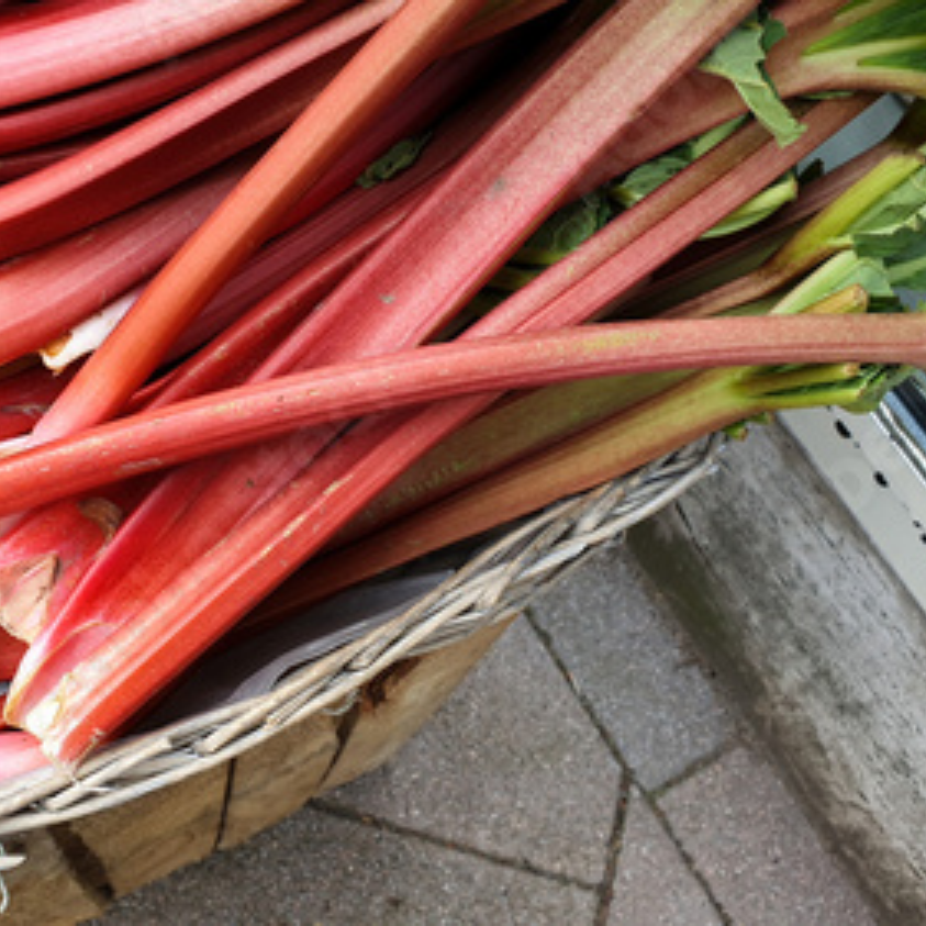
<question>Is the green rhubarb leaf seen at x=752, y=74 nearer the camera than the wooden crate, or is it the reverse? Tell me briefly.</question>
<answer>The green rhubarb leaf is closer to the camera.</answer>
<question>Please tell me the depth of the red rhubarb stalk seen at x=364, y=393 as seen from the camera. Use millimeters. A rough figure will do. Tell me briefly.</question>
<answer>About 648 millimeters.</answer>
